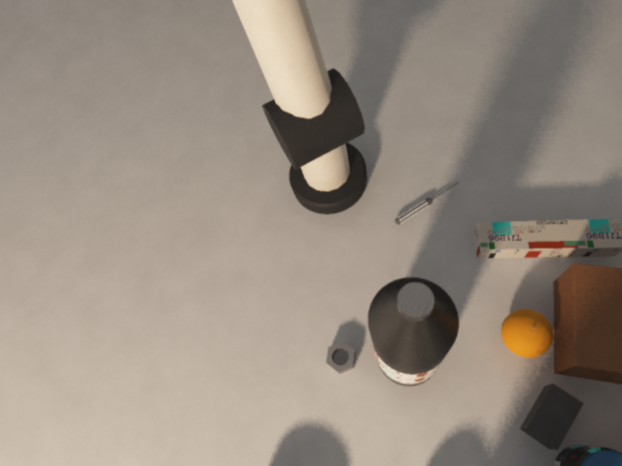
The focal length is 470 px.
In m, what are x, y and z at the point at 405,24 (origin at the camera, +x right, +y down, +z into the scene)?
(0.184, -0.405, 0.907)

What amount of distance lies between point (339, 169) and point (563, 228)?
332mm

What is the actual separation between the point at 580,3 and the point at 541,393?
0.705 m

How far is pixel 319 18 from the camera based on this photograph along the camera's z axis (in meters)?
0.950

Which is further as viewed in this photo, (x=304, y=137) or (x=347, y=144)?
(x=347, y=144)

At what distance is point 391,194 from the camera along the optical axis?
0.772 m

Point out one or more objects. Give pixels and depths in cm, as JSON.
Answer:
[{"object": "bottle", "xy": [412, 329], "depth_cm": 41.0}, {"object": "box", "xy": [548, 238], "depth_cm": 66.4}, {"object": "screwdriver", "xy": [419, 207], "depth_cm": 74.2}, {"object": "block", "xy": [551, 416], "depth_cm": 57.8}]

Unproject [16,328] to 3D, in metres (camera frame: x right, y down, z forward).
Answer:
(-0.500, 0.162, 0.792)

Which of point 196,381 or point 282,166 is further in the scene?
point 282,166

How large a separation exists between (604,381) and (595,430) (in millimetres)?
64

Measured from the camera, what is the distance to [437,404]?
639mm

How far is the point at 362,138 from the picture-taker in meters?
0.823

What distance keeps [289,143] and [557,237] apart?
0.402 m

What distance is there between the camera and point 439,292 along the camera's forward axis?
0.446 m

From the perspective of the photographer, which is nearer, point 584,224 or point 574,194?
point 584,224

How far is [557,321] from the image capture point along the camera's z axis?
63.8cm

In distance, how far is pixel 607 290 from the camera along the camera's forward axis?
0.579 metres

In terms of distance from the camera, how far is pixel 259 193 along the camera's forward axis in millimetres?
814
